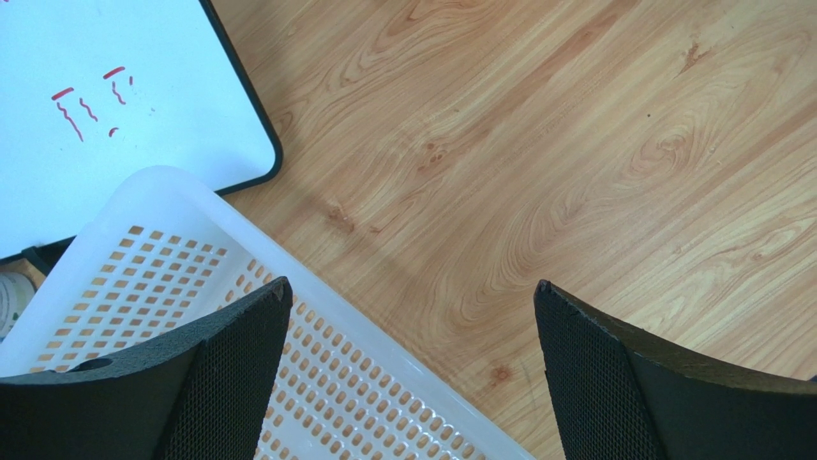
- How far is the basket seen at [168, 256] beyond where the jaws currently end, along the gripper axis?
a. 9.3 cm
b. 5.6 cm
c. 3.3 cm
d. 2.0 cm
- a.
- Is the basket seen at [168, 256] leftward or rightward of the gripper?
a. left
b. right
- a.
